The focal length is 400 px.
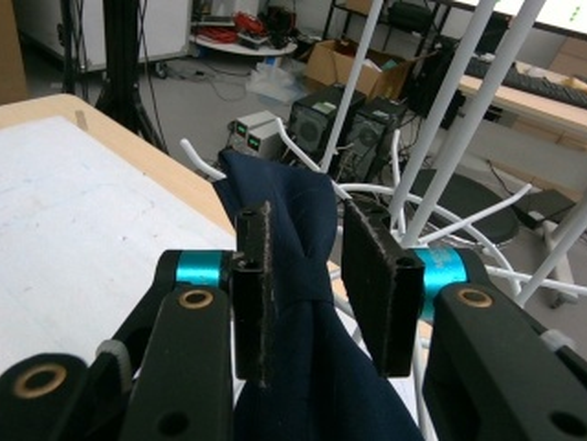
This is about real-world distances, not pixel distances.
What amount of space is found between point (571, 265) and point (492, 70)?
1.990m

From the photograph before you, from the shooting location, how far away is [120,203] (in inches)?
17.88

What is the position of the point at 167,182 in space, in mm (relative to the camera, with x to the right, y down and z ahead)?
(-170, -51, 529)

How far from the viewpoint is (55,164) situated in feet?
1.577

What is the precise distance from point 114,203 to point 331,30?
295.9 centimetres

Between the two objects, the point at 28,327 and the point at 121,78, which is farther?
the point at 121,78

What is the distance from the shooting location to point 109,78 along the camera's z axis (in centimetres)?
132.2

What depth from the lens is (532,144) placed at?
1629mm

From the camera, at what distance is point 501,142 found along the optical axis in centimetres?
166.4

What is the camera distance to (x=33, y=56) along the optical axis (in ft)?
6.944

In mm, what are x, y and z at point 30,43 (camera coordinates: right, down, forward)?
(-1415, -953, 2039)

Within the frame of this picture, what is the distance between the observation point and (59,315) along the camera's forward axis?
32.9 cm

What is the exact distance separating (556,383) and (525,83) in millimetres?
1486

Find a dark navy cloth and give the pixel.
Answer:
[292, 228]

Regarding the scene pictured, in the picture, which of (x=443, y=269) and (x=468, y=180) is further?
(x=468, y=180)

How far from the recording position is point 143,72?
91.70 inches

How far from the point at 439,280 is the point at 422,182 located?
1.096 meters

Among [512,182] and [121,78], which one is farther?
[512,182]
